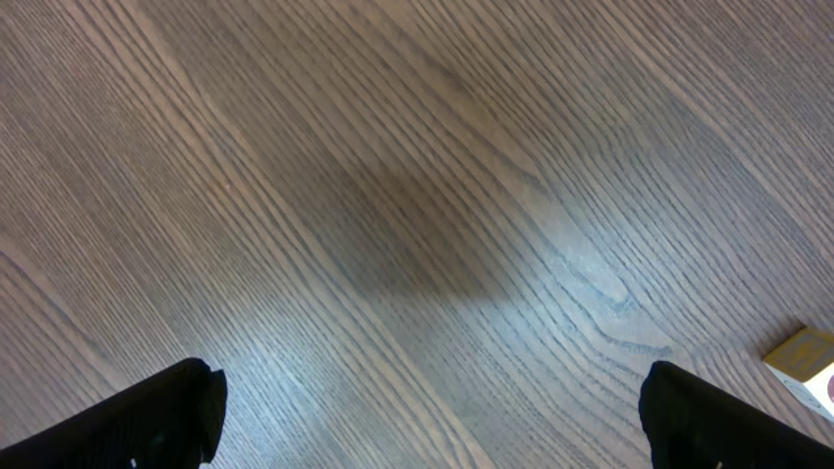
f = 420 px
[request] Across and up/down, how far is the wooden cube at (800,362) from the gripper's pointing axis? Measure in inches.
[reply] 7.5 in to the right, 3.0 in down
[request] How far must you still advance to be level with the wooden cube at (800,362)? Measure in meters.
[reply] 0.090 m
